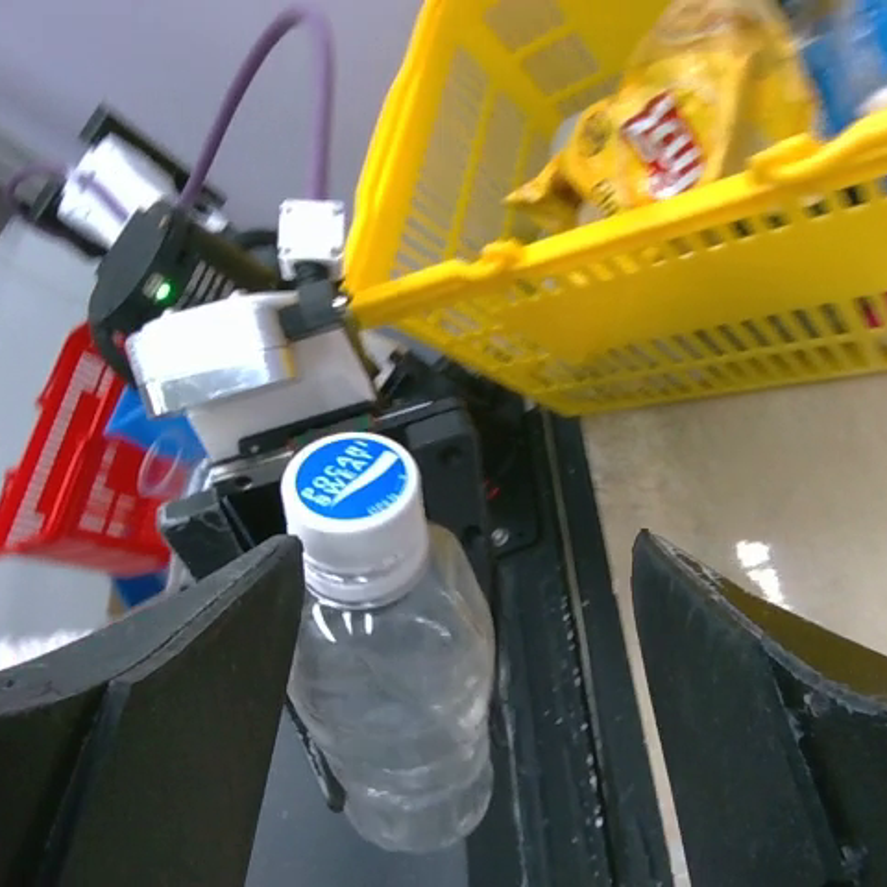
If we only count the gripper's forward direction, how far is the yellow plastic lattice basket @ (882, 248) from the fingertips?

The gripper's remaining advance to be level with the yellow plastic lattice basket @ (882, 248) is 212 mm.

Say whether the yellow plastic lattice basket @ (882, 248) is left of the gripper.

Nope

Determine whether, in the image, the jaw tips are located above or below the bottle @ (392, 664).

The jaw tips appear above the bottle @ (392, 664) in the image.

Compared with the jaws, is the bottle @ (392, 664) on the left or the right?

Measured against the claw, the bottle @ (392, 664) lies left.

